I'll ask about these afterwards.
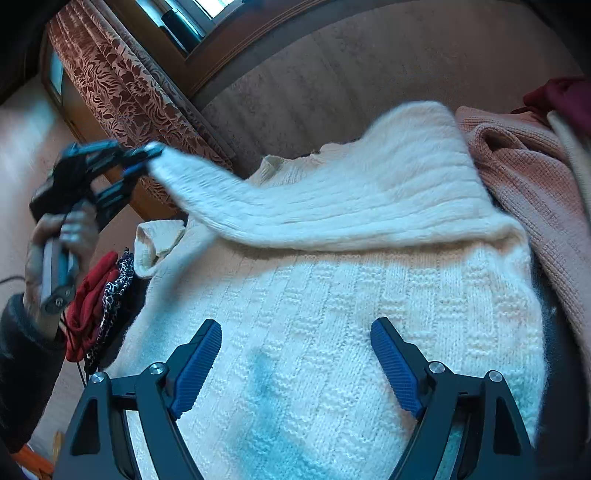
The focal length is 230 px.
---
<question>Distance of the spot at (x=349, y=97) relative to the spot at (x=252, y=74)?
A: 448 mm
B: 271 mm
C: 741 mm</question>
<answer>B</answer>
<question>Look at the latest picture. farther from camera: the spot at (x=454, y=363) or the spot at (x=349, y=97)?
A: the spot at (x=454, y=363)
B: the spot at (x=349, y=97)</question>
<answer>B</answer>
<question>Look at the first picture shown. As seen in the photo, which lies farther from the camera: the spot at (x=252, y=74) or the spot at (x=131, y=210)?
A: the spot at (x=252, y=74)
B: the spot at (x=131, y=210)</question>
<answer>B</answer>
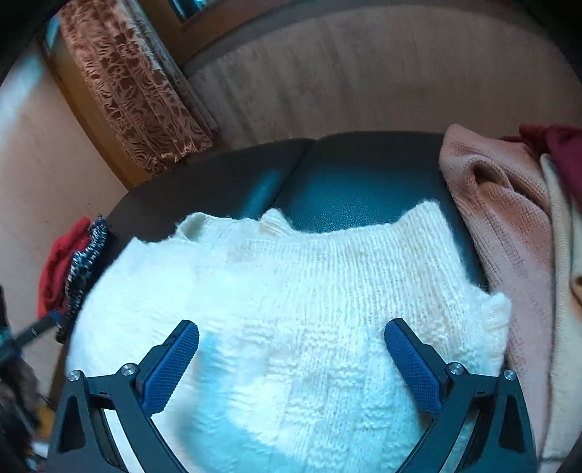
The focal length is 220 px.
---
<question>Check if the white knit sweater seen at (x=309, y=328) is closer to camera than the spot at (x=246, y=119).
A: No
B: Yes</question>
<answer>B</answer>
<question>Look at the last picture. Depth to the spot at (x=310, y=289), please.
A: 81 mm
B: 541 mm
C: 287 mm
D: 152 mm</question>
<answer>D</answer>
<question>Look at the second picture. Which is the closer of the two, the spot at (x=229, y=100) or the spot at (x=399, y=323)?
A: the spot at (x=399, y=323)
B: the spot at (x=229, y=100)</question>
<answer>A</answer>
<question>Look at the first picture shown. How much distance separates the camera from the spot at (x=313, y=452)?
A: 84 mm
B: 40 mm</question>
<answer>A</answer>
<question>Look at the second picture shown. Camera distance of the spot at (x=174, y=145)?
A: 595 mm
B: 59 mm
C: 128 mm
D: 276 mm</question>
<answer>A</answer>
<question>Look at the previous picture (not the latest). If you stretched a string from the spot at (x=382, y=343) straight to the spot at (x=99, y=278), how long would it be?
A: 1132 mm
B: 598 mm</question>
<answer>B</answer>
